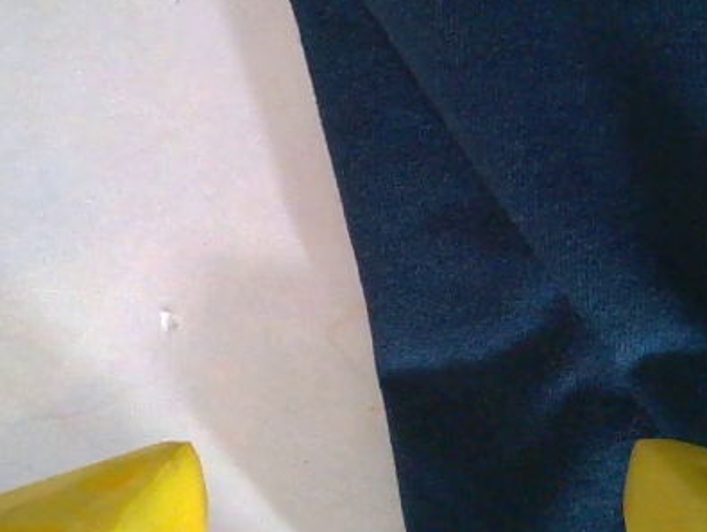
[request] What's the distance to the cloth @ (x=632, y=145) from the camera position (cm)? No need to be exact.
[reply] 11
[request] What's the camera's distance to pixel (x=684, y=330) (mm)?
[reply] 114
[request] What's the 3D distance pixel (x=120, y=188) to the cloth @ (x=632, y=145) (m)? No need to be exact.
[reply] 0.10
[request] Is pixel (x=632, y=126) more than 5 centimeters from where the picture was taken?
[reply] yes
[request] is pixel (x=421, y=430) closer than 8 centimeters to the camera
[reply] no
